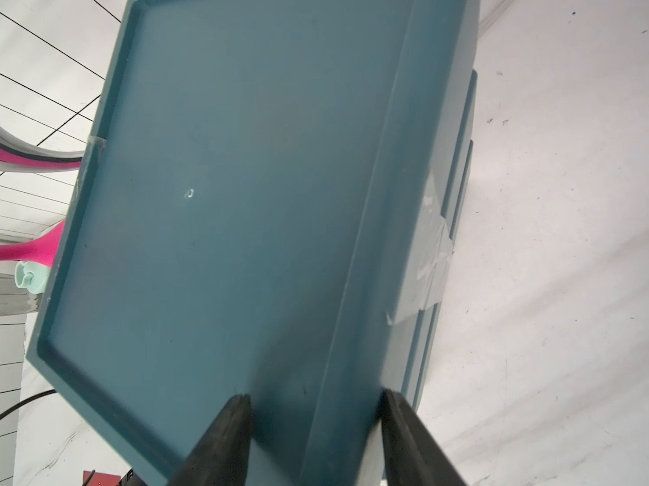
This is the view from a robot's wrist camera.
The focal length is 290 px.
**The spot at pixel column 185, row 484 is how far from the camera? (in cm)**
6.0

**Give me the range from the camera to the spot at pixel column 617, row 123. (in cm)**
25.0

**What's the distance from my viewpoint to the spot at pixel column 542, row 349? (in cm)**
24.4

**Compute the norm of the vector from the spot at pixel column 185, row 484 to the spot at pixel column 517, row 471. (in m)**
0.285

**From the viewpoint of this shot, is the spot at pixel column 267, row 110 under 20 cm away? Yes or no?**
yes

